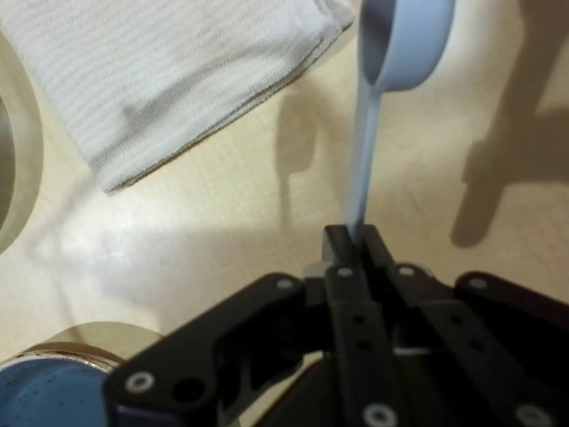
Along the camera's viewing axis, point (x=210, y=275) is 29.0 cm out.
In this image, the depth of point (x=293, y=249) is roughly 27.7 cm.
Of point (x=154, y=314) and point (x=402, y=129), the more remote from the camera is point (x=154, y=314).
